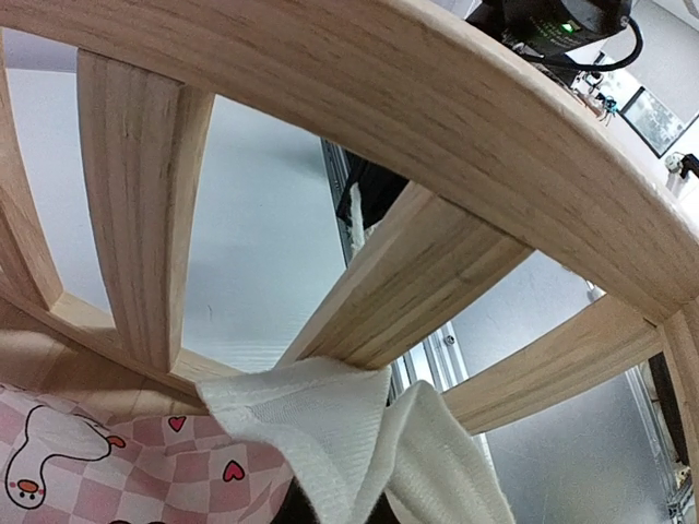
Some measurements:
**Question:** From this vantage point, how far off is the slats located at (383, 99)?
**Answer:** About 5.5 cm

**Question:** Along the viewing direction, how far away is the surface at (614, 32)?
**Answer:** About 13.3 cm

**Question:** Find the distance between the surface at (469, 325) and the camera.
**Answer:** About 42.7 cm

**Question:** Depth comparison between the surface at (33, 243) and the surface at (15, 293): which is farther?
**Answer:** The surface at (15, 293)

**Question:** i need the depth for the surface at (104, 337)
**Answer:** About 16.9 cm

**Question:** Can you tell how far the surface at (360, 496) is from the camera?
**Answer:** About 6.3 cm

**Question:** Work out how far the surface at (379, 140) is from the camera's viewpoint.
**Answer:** About 6.0 cm

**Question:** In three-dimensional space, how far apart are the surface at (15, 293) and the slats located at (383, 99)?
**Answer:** About 21.6 cm

